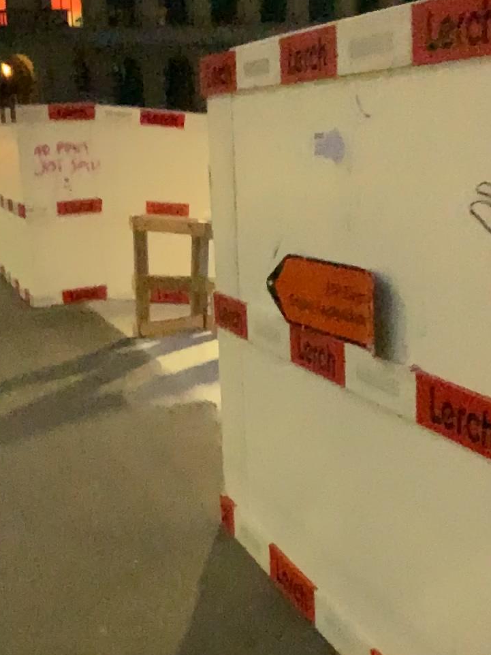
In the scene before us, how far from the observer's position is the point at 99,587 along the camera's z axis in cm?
444

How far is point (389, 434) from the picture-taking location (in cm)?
325

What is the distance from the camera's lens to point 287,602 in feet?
13.8

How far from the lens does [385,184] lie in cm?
311

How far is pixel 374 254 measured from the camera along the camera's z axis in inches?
128

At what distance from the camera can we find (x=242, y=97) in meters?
4.19

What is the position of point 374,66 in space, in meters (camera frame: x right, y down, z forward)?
(0.36, -0.73, 3.10)

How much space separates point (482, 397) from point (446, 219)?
47 centimetres

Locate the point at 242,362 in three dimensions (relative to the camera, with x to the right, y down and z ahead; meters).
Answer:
(-0.01, 0.15, 4.51)

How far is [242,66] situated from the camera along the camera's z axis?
13.8 feet

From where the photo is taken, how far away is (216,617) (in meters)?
4.10

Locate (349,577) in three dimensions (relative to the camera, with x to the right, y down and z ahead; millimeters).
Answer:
(351, 843, 3639)

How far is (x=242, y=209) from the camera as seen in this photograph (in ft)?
14.2
